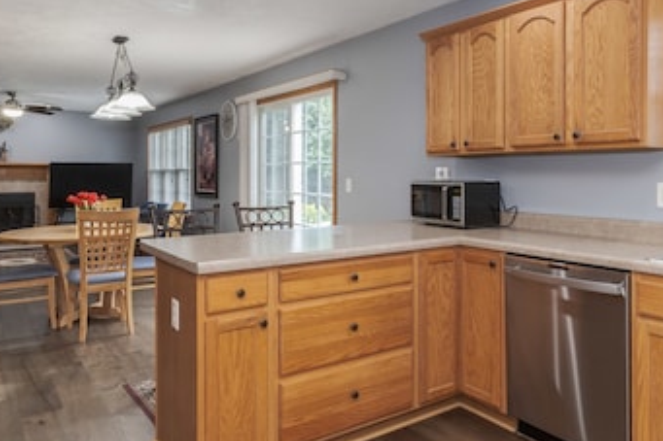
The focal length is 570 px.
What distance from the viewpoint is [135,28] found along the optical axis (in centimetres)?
445

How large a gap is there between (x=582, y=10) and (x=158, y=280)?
228 cm

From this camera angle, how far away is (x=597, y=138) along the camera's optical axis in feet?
8.28

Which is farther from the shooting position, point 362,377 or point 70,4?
point 70,4

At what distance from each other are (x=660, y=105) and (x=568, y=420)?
142cm

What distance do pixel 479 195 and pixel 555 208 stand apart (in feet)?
1.39

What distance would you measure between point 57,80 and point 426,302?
5822mm

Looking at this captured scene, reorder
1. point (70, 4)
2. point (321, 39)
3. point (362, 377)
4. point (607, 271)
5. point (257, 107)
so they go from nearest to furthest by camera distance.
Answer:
point (607, 271) < point (362, 377) < point (70, 4) < point (321, 39) < point (257, 107)

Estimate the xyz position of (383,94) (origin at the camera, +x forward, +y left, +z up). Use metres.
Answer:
(4.31, -0.41, 0.97)

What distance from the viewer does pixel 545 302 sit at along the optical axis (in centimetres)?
244

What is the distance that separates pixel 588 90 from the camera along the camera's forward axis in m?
2.55

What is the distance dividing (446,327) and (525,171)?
1059 millimetres

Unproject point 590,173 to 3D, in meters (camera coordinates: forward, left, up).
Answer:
(2.91, -1.37, 0.25)

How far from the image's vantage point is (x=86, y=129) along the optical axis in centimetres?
1023

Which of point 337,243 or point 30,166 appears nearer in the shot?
point 337,243

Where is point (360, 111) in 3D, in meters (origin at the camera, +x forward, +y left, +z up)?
(4.56, -0.25, 0.88)

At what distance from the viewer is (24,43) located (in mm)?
5010

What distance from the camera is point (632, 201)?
2.72 metres

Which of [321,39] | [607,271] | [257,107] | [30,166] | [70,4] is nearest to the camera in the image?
[607,271]

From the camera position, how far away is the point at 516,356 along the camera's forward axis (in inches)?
103

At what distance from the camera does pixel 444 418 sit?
292cm

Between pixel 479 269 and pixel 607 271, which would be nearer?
pixel 607 271

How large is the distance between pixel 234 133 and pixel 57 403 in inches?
156
